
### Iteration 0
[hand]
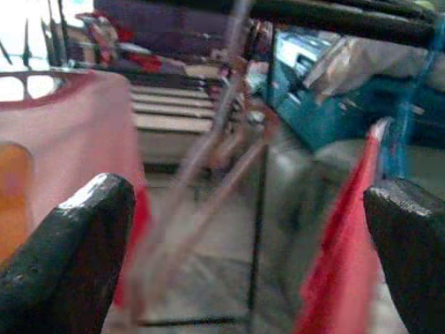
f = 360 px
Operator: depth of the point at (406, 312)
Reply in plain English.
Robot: The camera is 8.2 cm from the point at (406, 312).
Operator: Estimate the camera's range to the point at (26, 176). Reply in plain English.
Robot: The point at (26, 176) sits about 29.3 cm away.
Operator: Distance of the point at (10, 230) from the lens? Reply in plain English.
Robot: It's roughly 28.8 cm from the lens.

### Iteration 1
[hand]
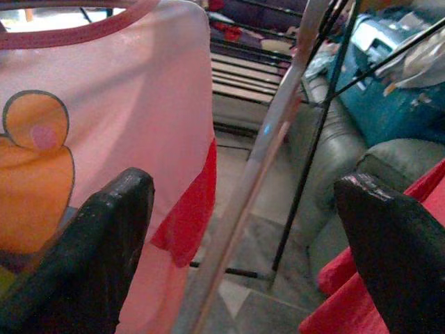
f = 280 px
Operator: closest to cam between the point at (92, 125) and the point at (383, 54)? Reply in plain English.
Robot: The point at (92, 125) is closest.
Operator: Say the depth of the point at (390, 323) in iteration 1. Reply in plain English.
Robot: Around 7.4 cm.
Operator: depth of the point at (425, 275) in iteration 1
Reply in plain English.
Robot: Close to 6.0 cm.
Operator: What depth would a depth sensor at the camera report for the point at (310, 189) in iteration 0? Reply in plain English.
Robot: About 85.9 cm.
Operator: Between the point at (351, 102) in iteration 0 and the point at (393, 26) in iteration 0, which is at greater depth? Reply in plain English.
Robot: It would be the point at (351, 102) in iteration 0.
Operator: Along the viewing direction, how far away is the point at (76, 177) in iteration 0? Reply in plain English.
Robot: Close to 33.4 cm.
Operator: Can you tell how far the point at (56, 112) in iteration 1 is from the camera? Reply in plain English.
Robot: About 19.5 cm.
